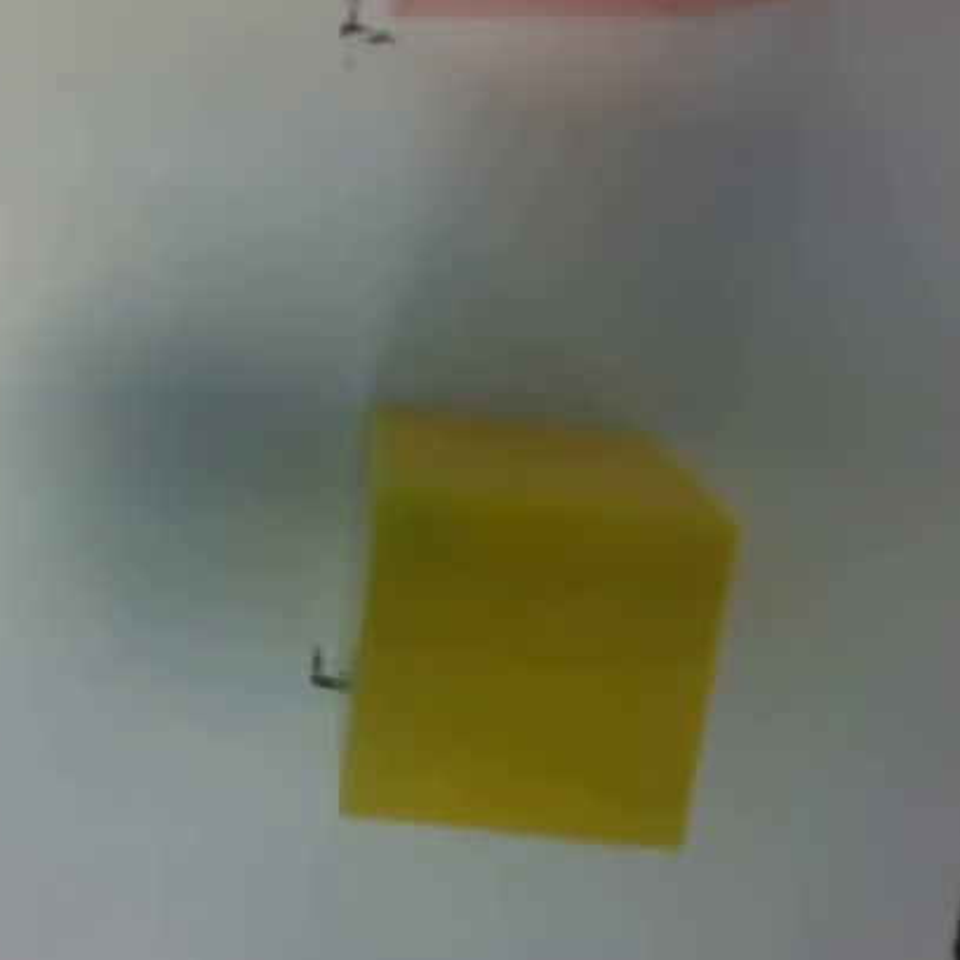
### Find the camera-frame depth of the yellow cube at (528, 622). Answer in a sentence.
In camera coordinates, the yellow cube at (528, 622) has a depth of 0.153 metres.

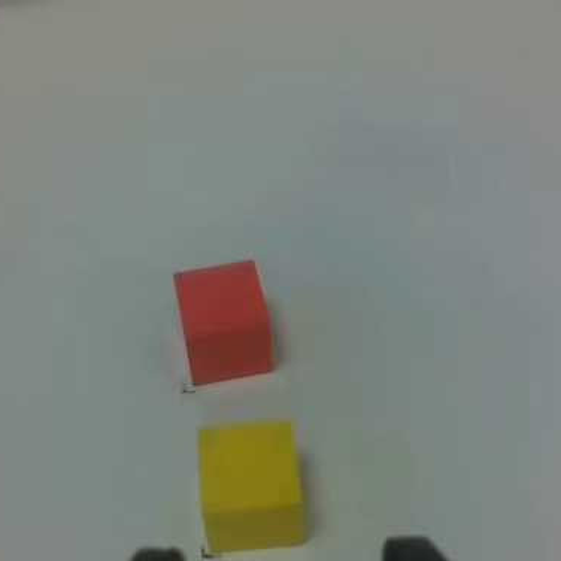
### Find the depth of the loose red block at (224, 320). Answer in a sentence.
In camera coordinates, the loose red block at (224, 320) has a depth of 0.413 metres.

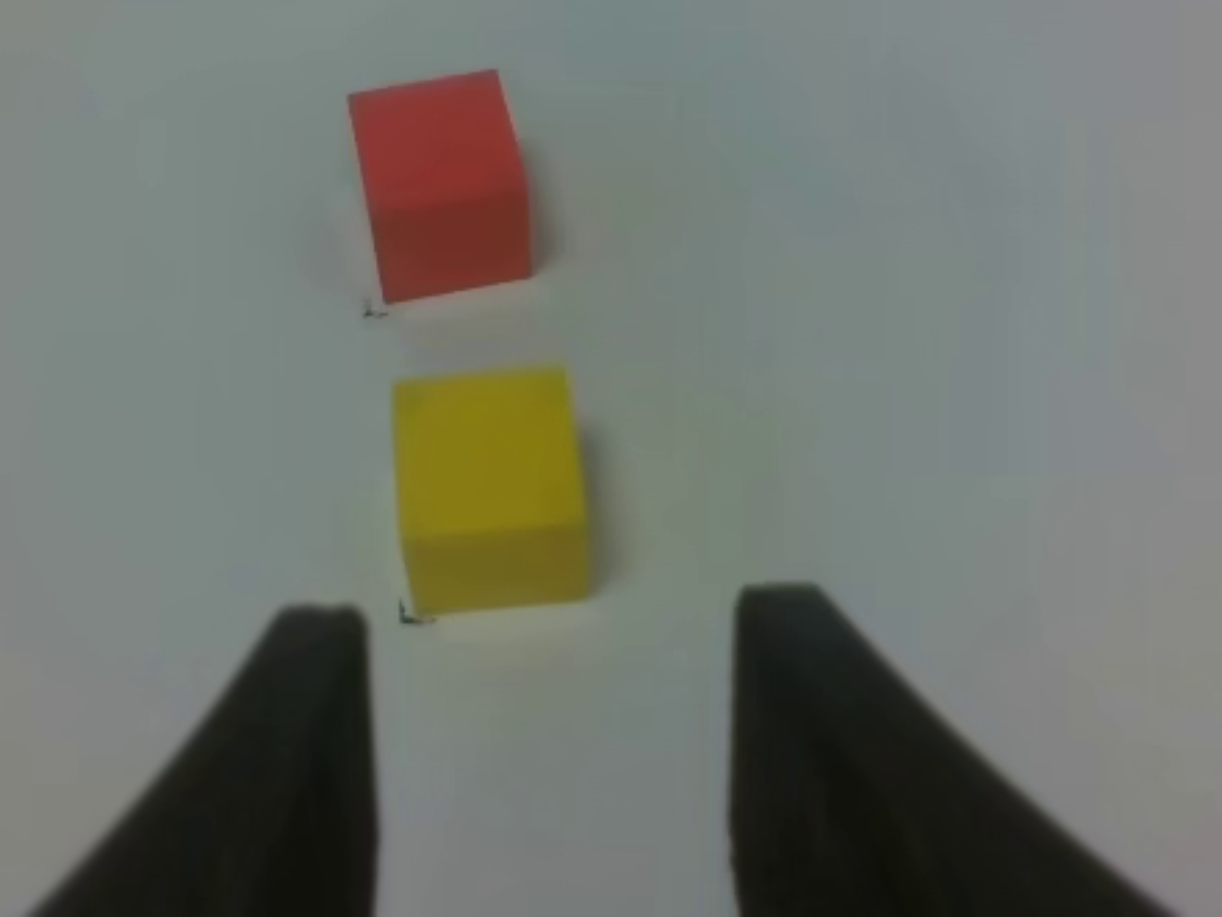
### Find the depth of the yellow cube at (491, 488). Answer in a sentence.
In camera coordinates, the yellow cube at (491, 488) has a depth of 0.359 metres.

